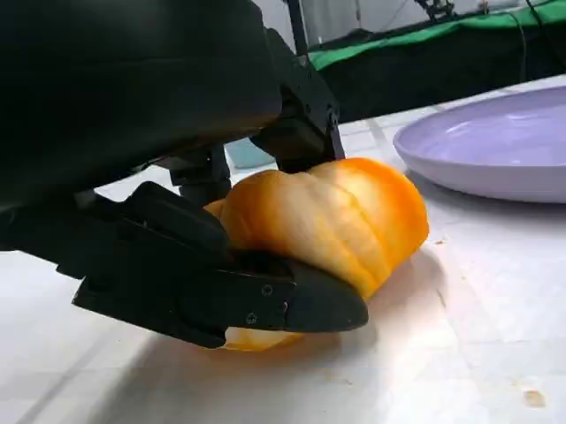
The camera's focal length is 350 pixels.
For the surface at (333, 209) and the surface at (504, 137), which is farther from the camera?
surface at (504, 137)

Which one's further back, the surface at (538, 29) or the surface at (542, 343)?
surface at (538, 29)

Say the depth of the surface at (413, 369). (in mm) Roughly is fine. Leave out the unit.
101

